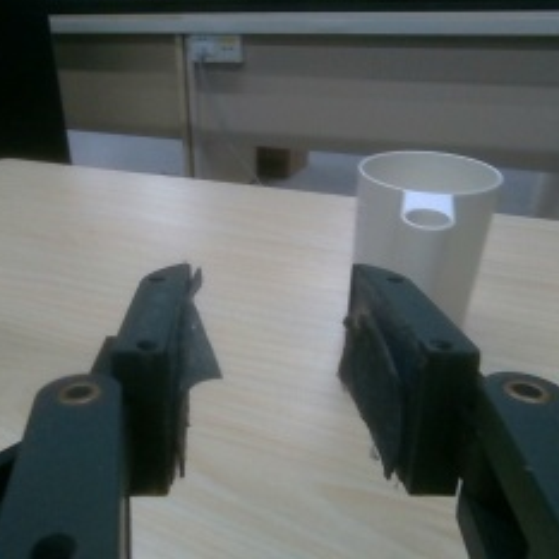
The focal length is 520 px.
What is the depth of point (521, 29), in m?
1.233
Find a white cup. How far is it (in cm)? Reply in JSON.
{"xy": [433, 212], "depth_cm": 23.8}
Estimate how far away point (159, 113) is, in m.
1.768
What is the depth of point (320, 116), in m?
1.566
